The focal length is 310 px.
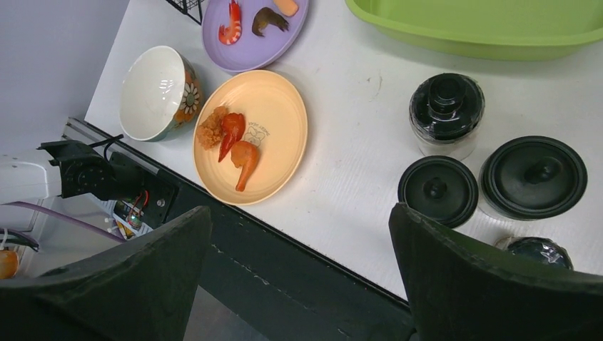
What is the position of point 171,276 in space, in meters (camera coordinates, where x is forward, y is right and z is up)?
(0.105, -0.045, -0.036)

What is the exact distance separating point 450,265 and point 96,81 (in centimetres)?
86.6

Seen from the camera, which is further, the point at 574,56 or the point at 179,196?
the point at 179,196

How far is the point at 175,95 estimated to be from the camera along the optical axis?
533 millimetres

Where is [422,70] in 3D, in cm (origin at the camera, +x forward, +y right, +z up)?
(37.6, 14.9, 12.2)

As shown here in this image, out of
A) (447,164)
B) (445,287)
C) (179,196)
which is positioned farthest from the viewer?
(179,196)

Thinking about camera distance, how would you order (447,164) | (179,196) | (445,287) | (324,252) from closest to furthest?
1. (445,287)
2. (447,164)
3. (324,252)
4. (179,196)

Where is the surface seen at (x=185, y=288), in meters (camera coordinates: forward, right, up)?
(0.116, -0.044, -0.045)

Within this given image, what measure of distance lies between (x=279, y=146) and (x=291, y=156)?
26mm

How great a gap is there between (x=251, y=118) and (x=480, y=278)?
432 millimetres

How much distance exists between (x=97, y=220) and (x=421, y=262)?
0.670m

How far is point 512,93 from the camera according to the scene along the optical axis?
0.331 meters

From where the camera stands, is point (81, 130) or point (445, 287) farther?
point (81, 130)

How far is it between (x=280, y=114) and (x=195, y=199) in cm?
20.2

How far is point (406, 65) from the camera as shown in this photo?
0.386m

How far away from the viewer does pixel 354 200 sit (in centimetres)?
38.9

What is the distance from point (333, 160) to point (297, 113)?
0.088 m

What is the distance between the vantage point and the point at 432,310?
101 mm

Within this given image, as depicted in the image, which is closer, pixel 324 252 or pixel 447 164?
pixel 447 164

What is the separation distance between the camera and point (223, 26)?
1.722ft

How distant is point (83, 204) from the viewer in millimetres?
605

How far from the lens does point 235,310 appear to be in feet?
1.449

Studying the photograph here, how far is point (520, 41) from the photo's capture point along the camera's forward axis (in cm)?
26.5
